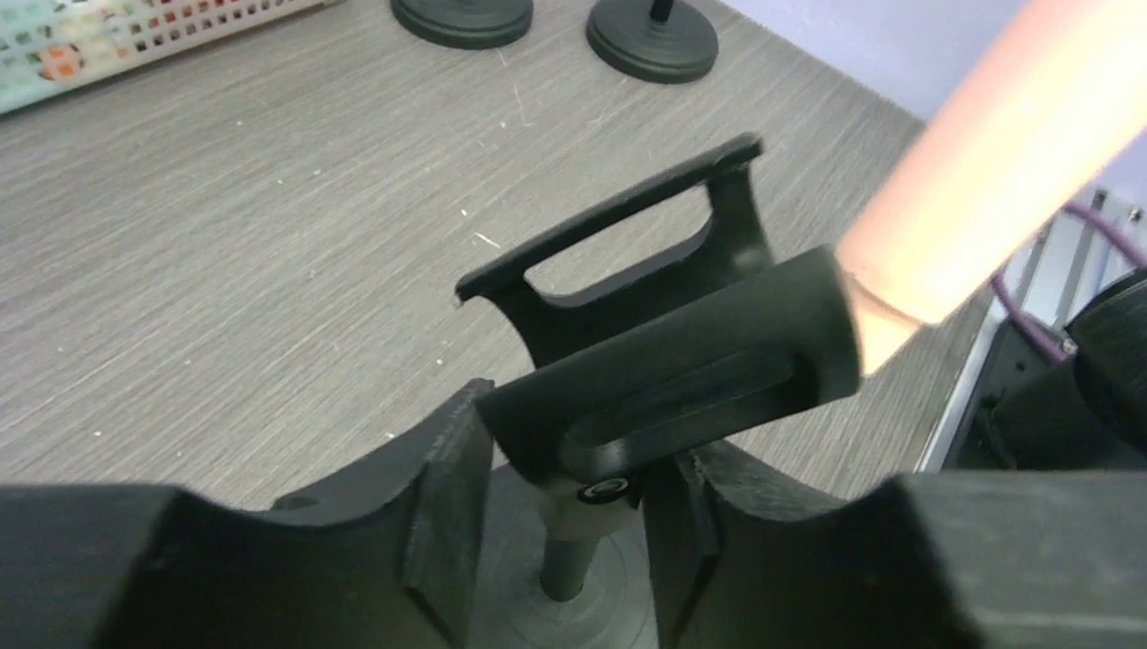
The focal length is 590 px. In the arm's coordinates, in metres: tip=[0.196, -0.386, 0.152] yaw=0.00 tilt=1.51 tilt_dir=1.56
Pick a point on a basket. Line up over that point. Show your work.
Basket: at (73, 41)
Going straight down, the gripper lands at: (514, 546)
Error right in the image ~ -0.263 m
Error up in the image ~ 0.240 m
Image right, in the arm's axes = (cos(yaw), sin(yaw)) = (cos(0.00), sin(0.00)) = (1.000, 0.000)
Image up, in the arm's axes = (-sin(yaw), cos(yaw)) = (0.000, 1.000)
Move = error right * image right + error up * image up = -0.263 * (1.000, 0.000) + 0.240 * (0.000, 1.000) = (-0.263, 0.240) m
New position = tip + move = (0.196, -0.386) + (-0.263, 0.240) = (-0.067, -0.146) m
Length of the move = sqrt((-0.263)**2 + 0.240**2) = 0.356 m
Lined up before the move (within 0.02 m)? 0.356 >= 0.02, so no
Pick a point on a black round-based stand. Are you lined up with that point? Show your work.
Black round-based stand: at (655, 41)
Going straight down, the gripper lands at: (514, 546)
Error right in the image ~ 0.084 m
Error up in the image ~ 0.383 m
Image right, in the arm's axes = (cos(yaw), sin(yaw)) = (cos(0.00), sin(0.00)) = (1.000, 0.000)
Image up, in the arm's axes = (-sin(yaw), cos(yaw)) = (0.000, 1.000)
Move = error right * image right + error up * image up = 0.084 * (1.000, 0.000) + 0.383 * (0.000, 1.000) = (0.084, 0.383) m
New position = tip + move = (0.196, -0.386) + (0.084, 0.383) = (0.280, -0.003) m
Length of the move = sqrt(0.084**2 + 0.383**2) = 0.392 m
Lined up (within 0.02 m)? 0.392 >= 0.02, so no
